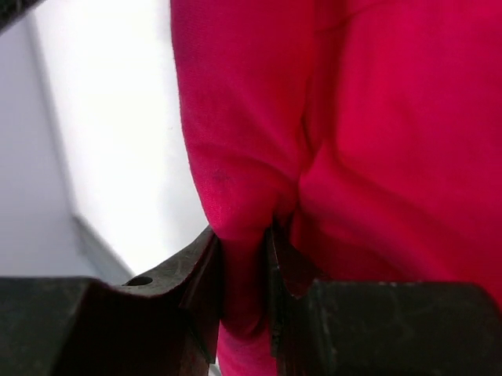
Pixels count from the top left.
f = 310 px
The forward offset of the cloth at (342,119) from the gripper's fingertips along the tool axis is 0.7 centimetres.
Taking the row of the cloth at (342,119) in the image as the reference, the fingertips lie below it.
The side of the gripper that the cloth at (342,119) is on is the right.
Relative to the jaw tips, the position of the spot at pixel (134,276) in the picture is lower.
